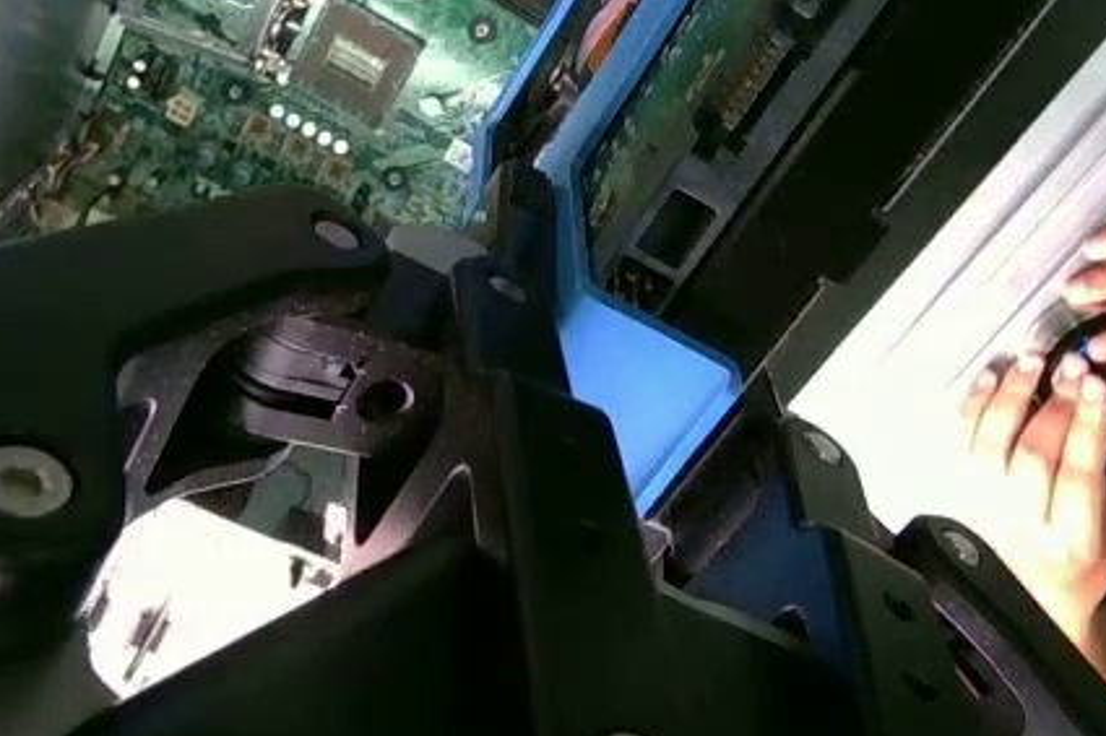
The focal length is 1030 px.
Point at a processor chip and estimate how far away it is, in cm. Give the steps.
Pixel: (357, 63)
Edges: (310, 35), (401, 84)
Size in the image = sqrt((401 - 310)^2 + (84 - 35)^2) = 103 px
Real size ≈ 4.1 cm
Distance from the camera = focal length * real size / size in the image = 1030 * 4.1 / 103 = 41.0 cm
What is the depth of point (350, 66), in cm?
42.6
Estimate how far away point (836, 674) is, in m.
0.090
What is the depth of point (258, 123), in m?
0.431
